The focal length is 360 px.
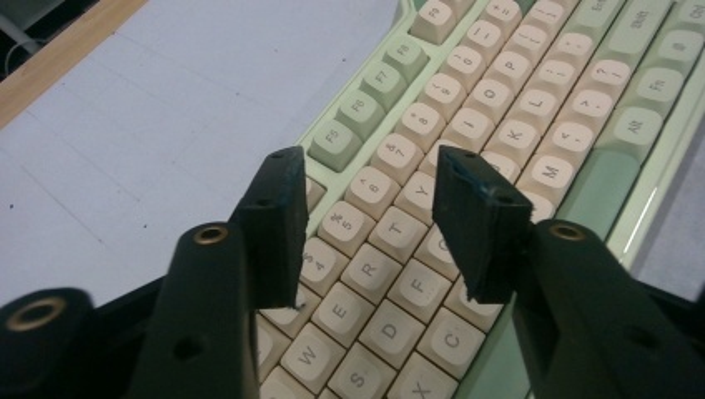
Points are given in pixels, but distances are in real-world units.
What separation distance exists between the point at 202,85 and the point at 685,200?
0.274 m

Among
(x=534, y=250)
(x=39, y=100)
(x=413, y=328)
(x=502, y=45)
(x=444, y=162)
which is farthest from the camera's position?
(x=39, y=100)

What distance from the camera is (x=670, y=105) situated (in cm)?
14.7

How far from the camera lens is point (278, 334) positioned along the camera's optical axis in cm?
13.1

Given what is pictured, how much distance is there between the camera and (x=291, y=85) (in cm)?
22.9

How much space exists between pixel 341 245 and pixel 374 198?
23 millimetres

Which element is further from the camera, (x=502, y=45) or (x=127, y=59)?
(x=127, y=59)

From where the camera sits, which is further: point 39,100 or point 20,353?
point 39,100

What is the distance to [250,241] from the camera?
0.079 metres

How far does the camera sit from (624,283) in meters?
0.062

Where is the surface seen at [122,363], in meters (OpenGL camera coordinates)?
(-0.041, -0.030, -0.064)

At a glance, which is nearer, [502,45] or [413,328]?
[413,328]

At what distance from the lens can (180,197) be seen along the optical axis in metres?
0.207

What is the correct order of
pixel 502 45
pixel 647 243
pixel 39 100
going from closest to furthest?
pixel 647 243, pixel 502 45, pixel 39 100

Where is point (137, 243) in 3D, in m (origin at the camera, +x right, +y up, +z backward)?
(-0.119, -0.025, -0.199)

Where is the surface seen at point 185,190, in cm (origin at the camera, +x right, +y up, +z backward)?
(-9.6, 0.5, -20.9)

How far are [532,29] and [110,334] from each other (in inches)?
7.82

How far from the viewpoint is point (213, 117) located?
0.756ft

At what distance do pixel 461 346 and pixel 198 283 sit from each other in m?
0.091

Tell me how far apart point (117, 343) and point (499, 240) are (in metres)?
0.078

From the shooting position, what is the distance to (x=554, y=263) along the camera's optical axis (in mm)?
68

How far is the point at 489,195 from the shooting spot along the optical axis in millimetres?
80

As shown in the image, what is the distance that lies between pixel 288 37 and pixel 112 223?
164 mm
